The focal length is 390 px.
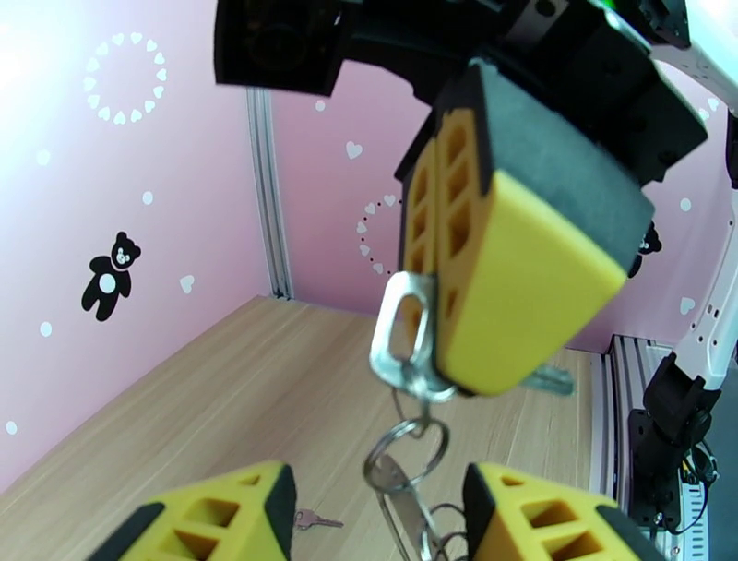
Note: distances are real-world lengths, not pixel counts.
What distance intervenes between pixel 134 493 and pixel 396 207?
652 mm

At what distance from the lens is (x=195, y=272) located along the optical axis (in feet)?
2.29

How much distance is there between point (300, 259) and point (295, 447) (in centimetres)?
51.3

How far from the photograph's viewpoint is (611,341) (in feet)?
2.04

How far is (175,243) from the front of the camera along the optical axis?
25.40 inches

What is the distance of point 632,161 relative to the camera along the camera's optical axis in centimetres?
8.5

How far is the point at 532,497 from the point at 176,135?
749 mm

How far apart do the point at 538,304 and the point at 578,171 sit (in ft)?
0.10

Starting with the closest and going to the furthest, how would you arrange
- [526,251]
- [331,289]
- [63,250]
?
1. [526,251]
2. [63,250]
3. [331,289]

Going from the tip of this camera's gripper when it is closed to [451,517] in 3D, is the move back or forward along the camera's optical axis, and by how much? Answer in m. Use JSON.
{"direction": "forward", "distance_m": 0.248}

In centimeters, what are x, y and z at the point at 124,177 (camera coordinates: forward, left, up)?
(51.9, 42.6, 18.6)

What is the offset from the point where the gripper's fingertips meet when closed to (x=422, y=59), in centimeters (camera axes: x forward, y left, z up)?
(1.4, -1.1, 11.9)

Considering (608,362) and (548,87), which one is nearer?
(548,87)

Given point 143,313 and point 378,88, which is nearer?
point 143,313

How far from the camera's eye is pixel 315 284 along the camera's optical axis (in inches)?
34.95

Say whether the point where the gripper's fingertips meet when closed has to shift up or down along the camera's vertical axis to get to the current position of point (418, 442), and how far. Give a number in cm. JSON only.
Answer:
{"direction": "down", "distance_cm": 13.7}

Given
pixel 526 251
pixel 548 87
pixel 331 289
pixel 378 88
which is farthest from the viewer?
pixel 331 289

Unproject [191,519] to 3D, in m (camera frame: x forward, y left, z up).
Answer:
(0.060, 0.037, -0.046)

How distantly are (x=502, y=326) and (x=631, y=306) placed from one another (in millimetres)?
681

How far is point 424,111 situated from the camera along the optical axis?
633 millimetres

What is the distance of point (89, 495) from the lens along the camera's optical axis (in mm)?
329

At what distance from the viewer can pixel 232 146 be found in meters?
0.74

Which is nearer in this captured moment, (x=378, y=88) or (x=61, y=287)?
(x=61, y=287)

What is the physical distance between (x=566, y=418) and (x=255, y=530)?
48.7cm

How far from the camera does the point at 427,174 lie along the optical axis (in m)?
0.10

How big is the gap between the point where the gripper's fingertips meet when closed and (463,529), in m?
0.31

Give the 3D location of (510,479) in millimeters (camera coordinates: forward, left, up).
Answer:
(78, -31, -44)
